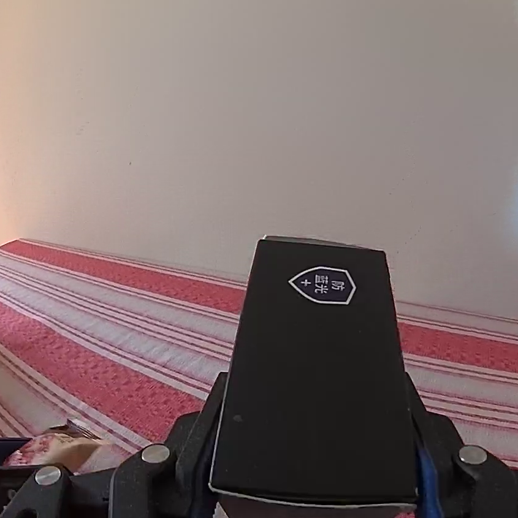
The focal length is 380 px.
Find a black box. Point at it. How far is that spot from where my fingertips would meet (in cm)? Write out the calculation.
Where the fingertips would meet: pixel (312, 387), depth ≈ 12.9 cm
Black box: pixel (314, 446), depth ≈ 8.2 cm
Ahead = object depth - fingertip depth = 8.2 - 12.9 = -4.7 cm
Right of the fingertips ≈ 0.0 cm
Down from the fingertips ≈ 0.1 cm
Distance = sqrt(ahead^2 + right^2 + down^2) = sqrt((-4.7)^2 + 0.0^2 + 0.1^2) = 4.7 cm
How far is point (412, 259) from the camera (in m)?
0.386
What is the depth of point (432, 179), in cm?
34.8
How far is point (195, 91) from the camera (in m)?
0.386
